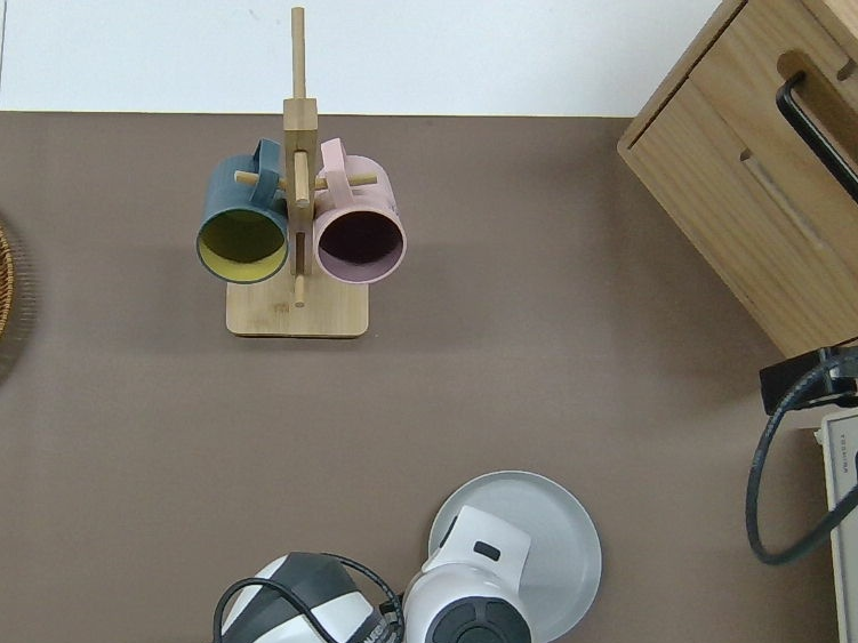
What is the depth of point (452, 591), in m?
0.51
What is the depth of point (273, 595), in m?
0.53
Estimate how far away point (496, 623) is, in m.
0.49
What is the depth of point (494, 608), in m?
0.50
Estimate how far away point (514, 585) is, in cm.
63.0
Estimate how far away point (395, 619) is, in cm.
75.3
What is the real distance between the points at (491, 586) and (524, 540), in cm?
13.8
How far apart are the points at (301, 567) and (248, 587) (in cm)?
4.2
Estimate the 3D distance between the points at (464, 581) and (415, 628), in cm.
4.6
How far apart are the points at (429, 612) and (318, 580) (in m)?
0.08
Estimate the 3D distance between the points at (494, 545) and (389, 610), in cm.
16.3
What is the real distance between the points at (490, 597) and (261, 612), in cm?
15.0
